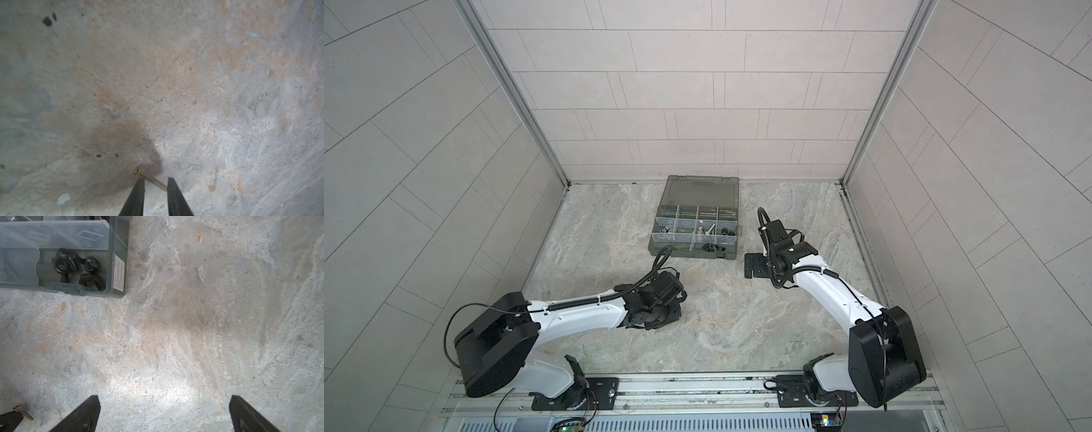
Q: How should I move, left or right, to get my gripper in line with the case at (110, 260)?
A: Hmm, left.
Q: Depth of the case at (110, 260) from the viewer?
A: Close to 14.4 cm.
